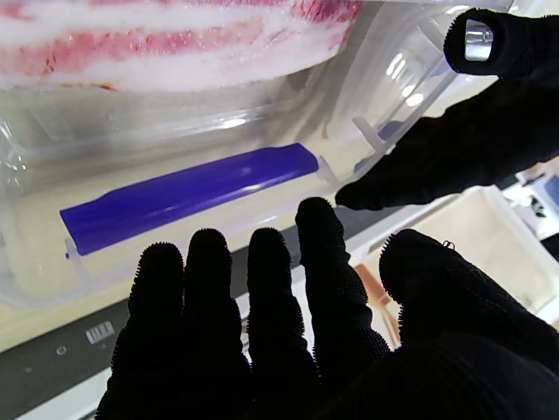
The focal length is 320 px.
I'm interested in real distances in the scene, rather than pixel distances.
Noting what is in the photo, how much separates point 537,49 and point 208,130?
17.2 centimetres

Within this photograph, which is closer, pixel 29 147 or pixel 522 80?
pixel 522 80

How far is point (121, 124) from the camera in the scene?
0.17 meters

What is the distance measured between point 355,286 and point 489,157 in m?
0.12

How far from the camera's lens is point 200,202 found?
7.36 inches

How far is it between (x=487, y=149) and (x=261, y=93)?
137 mm

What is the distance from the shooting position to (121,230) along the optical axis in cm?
16.7

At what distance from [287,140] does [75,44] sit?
188mm

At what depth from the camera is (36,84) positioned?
0.11 m

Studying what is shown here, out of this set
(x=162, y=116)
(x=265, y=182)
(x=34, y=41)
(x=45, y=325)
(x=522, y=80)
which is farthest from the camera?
(x=45, y=325)

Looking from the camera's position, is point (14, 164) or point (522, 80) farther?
point (14, 164)

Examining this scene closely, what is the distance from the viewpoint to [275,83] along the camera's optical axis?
20.1cm

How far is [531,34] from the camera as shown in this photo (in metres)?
0.11

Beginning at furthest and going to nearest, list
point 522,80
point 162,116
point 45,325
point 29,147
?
1. point 45,325
2. point 162,116
3. point 29,147
4. point 522,80

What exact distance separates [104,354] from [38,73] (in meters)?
0.37

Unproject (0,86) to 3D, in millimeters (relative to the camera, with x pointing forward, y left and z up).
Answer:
(101, 84, 37)

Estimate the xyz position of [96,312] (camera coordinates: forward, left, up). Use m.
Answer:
(0.396, 0.219, -0.123)

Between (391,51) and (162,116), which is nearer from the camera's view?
(162,116)

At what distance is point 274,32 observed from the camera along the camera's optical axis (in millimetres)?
139

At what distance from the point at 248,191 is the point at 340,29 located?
0.341 feet

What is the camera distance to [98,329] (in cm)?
38.9

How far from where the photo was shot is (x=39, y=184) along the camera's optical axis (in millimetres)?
172

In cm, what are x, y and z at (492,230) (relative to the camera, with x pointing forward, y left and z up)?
(74.0, -52.1, -5.0)
